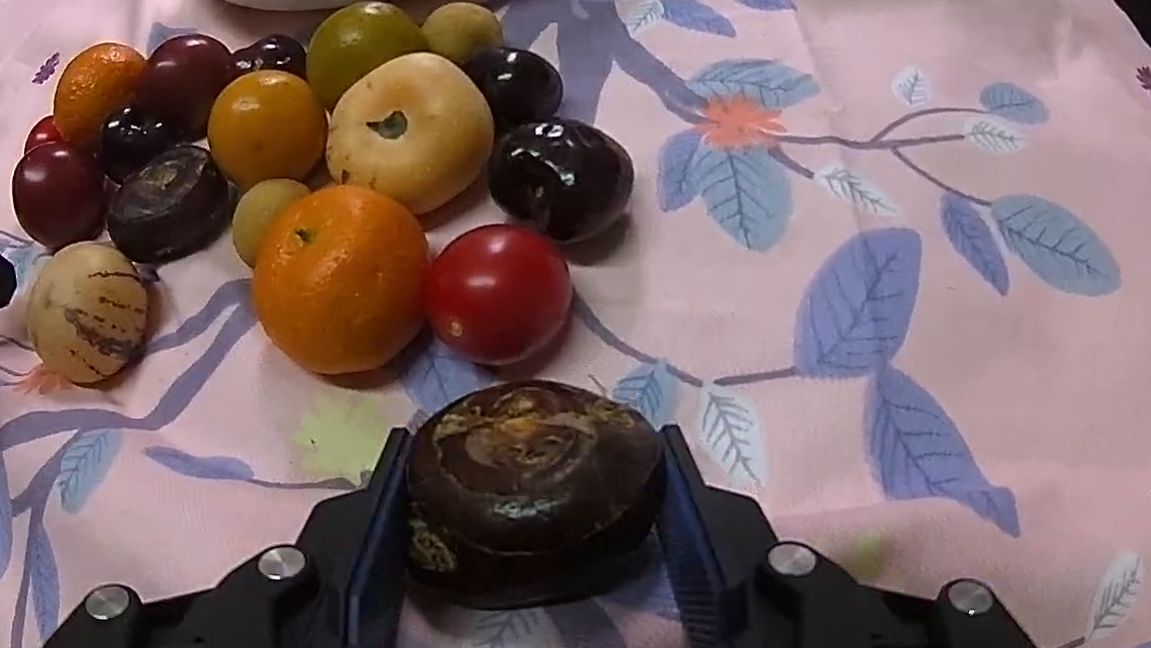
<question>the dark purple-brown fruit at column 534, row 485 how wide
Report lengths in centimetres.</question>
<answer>4.1 cm</answer>
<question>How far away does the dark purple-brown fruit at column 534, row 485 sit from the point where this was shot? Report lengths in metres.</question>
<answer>0.093 m</answer>
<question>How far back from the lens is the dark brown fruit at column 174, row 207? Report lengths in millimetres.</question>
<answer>163 mm</answer>
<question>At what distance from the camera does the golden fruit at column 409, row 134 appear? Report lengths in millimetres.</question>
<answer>155 mm</answer>
